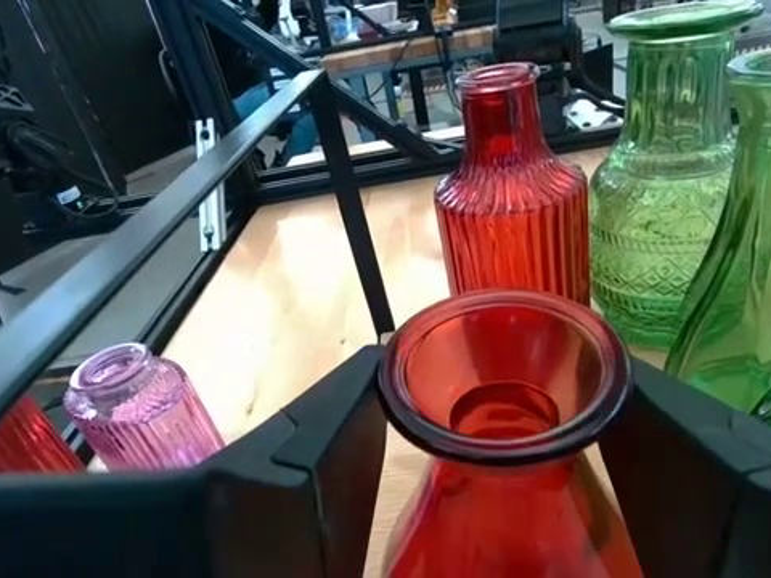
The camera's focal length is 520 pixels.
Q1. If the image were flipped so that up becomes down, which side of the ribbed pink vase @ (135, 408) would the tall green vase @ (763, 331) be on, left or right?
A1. right

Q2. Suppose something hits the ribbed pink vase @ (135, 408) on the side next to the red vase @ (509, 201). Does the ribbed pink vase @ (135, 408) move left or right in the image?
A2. left

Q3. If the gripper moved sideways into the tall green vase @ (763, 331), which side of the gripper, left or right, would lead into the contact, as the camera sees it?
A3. right

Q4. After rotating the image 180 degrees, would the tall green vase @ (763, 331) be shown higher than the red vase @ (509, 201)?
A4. yes

